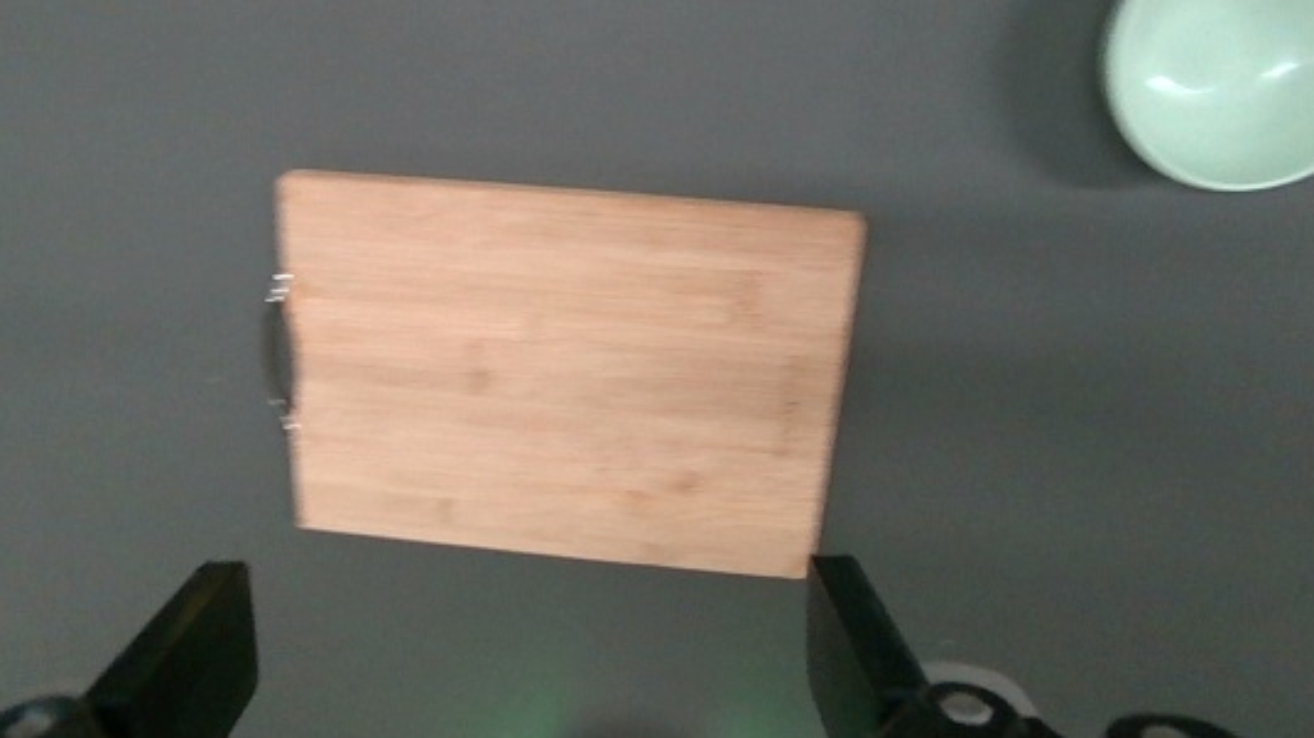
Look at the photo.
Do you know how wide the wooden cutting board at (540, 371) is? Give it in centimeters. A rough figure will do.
Around 33 centimeters
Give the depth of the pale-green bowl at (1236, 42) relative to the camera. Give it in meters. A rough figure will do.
Around 0.48 meters
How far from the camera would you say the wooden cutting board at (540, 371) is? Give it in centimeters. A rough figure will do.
Around 57 centimeters
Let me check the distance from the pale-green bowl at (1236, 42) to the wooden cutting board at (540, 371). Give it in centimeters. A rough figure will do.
Around 41 centimeters
